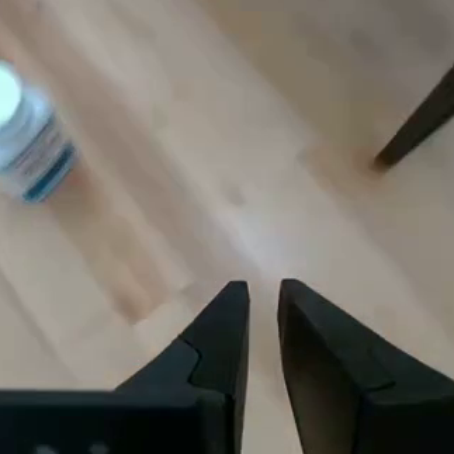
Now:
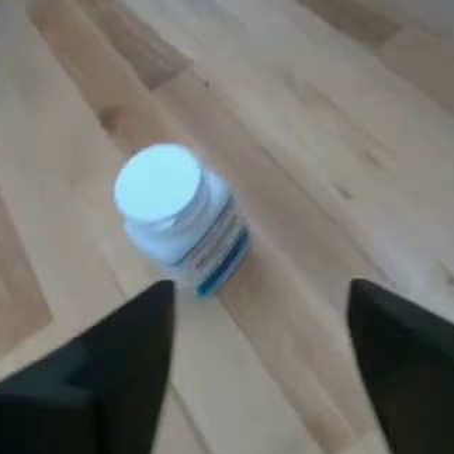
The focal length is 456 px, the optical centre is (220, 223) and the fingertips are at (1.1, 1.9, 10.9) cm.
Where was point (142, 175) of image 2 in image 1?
out of view
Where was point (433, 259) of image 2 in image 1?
[223, 178]
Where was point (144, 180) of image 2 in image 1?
out of view
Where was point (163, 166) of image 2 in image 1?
out of view
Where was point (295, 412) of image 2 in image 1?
[105, 295]
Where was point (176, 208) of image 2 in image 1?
out of view
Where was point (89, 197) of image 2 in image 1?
out of view
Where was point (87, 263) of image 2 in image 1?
out of view
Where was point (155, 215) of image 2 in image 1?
out of view
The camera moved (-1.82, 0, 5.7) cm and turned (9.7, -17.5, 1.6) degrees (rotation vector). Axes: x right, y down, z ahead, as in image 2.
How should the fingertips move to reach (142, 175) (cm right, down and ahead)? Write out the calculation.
Match in image 1: out of view, so can't triangulate
Depth ≈ 19.9 cm
Right of the camera = (x - centre x) * depth / focal length = (142 - 220) * 19.9 / 456 = -3.4 cm
Down from the camera = (y - centre y) * depth / focal length = (175 - 223) * 19.9 / 456 = -2.1 cm
From the fingertips = (right, down, depth) - fingertips = (-3.4, -2.1, 19.9) - (1.1, 1.9, 10.9) = (-4.5, -4.0, 9.0) cm
Would closing now pinch that exact spot? no
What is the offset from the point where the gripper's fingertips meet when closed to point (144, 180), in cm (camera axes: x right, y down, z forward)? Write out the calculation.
Match in image 1: out of view, so can't triangulate
Depth ≈ 19.8 cm
Right of the camera = (x - centre x) * depth / focal length = (144 - 220) * 19.8 / 456 = -3.3 cm
Down from the camera = (y - centre y) * depth / focal length = (180 - 223) * 19.8 / 456 = -1.9 cm
From the fingertips = (right, down, depth) - fingertips = (-3.3, -1.9, 19.8) - (1.1, 1.9, 10.9) = (-4.4, -3.8, 8.9) cm
Would closing now pinch that exact spot? no
